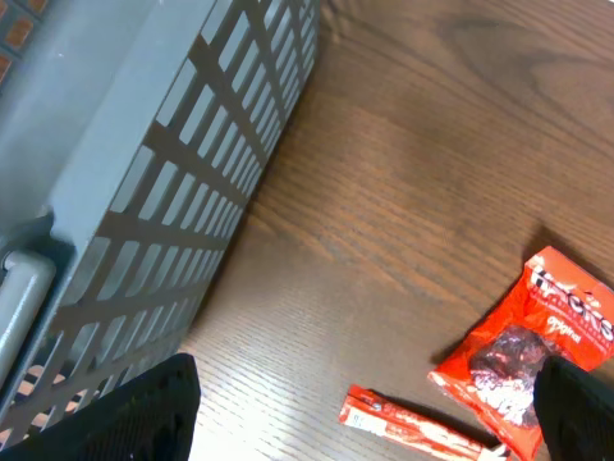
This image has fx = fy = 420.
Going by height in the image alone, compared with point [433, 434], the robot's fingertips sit higher.
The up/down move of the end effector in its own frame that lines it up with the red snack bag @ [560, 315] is 14 centimeters down.
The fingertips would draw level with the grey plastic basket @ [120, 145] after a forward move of 5 centimeters.
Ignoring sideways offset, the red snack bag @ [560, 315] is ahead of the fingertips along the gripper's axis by 21 centimeters.
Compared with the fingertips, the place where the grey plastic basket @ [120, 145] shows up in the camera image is higher.
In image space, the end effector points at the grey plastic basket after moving up.
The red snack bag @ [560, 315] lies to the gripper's right.
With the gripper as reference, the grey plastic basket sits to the left.
